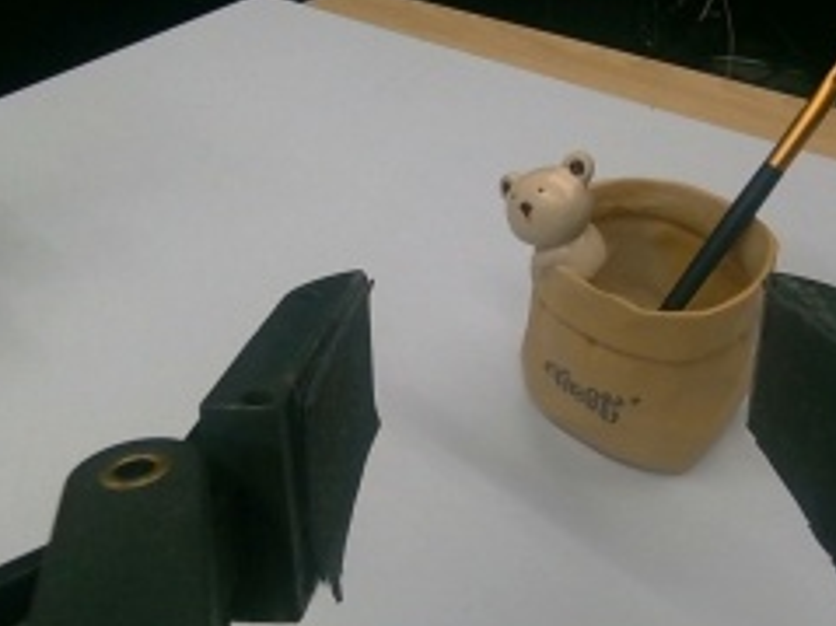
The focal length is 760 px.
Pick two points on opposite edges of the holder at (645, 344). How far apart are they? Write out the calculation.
Physical size ≈ 9.7 cm
Opposite edges: (582, 442), (655, 179)
Size in pixels = √((655 - 582)² + (442 - 179)²) = 273 px
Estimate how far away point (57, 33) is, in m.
1.018
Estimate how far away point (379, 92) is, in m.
0.512
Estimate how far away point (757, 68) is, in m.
1.948
